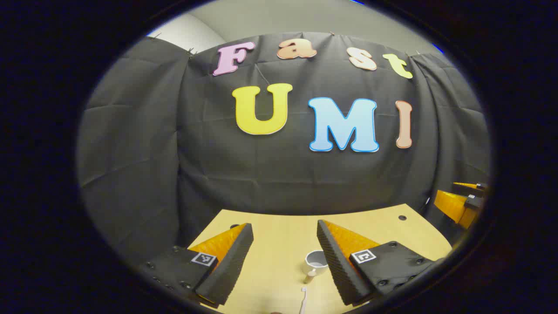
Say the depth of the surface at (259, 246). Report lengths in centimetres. In this image, the depth of the surface at (259, 246) is roughly 44.4 cm.
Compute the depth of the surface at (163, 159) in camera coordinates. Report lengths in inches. The surface at (163, 159) is at a depth of 26.8 in.
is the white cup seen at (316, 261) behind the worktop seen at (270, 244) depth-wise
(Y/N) N
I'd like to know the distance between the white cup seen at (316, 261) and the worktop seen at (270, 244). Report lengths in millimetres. Between the white cup seen at (316, 261) and the worktop seen at (270, 244), the distance is 210 mm.
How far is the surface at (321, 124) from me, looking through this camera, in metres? The distance from the camera to the surface at (321, 124) is 0.700 m.
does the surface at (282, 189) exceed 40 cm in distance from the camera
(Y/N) Y
